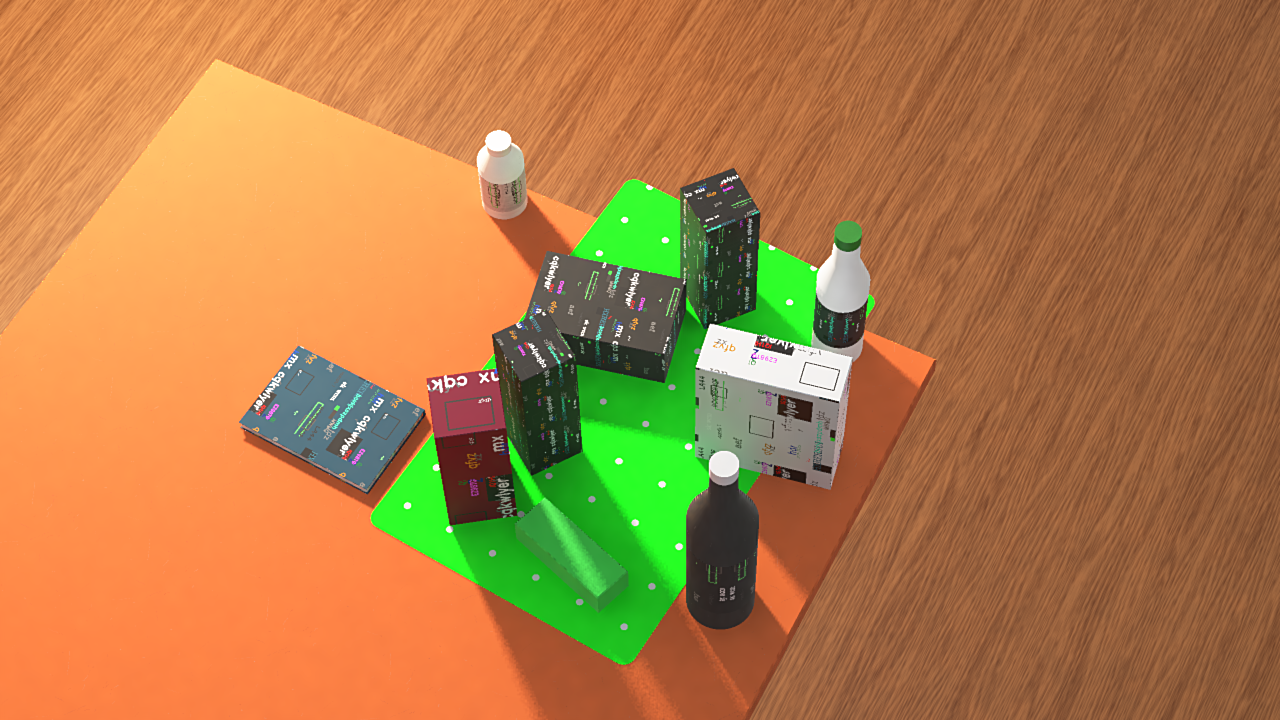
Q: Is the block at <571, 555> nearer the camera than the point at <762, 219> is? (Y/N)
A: Y
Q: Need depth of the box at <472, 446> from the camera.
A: about 8.3 ft
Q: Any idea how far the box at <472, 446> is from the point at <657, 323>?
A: about 1.0 ft
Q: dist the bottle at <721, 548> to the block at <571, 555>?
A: about 0.8 ft
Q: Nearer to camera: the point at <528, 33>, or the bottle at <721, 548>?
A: the bottle at <721, 548>
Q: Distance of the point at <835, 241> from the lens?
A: about 8.5 ft
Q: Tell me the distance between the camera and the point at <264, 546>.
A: about 8.7 ft
